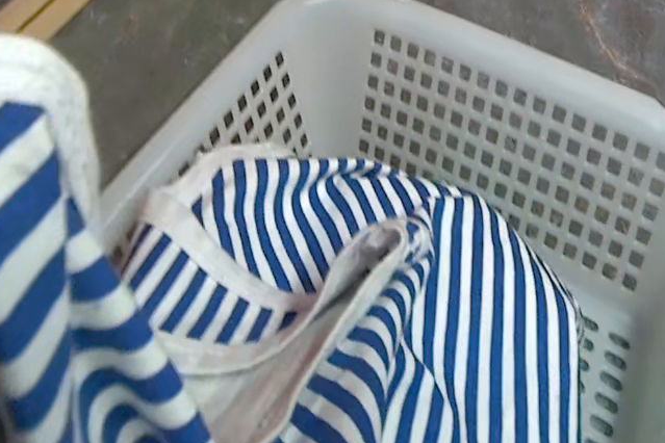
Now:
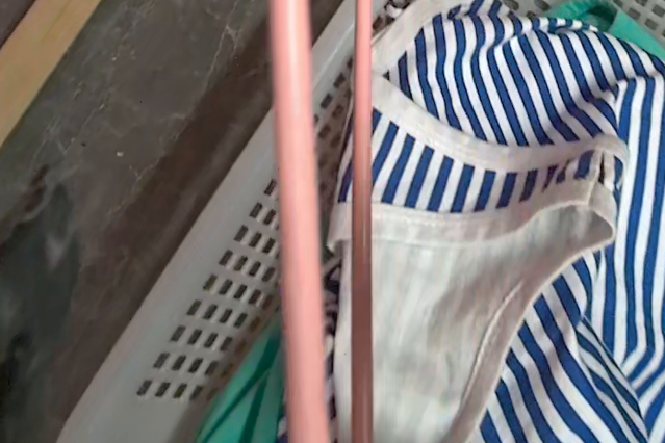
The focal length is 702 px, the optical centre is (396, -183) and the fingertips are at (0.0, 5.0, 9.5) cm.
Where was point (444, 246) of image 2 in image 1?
[235, 374]
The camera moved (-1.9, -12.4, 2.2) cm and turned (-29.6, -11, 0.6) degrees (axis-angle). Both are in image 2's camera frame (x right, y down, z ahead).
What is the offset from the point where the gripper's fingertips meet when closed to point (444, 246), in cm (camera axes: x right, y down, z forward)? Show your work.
Match in image 1: (235, 374)
Lens distortion: small
Corrected for the turn = (235, 374) rotated by (29.6, 11, -0.6) degrees = (396, -79)
Disparity in y = -79 - 246 = -325 px
Pixels from centre = -79 - (-183) = 104 px
Depth = (focal length × move down - pixels from centre × move ahead) / disparity = (702 × (-12.4) - 104 × 2.2) / (-325) = (-8704.8 - 228.8) / (-325) = -8933.6 / (-325) = 27.5 cm
Right of the camera ≈ 1.9 cm
Down from the camera ≈ 15.8 cm
Offset = (right, down, depth) - fingertips = (1.9, 15.8, 27.5) - (0.0, 5.0, 9.5) = (1.9, 10.8, 18.0) cm
Between the fingers? no
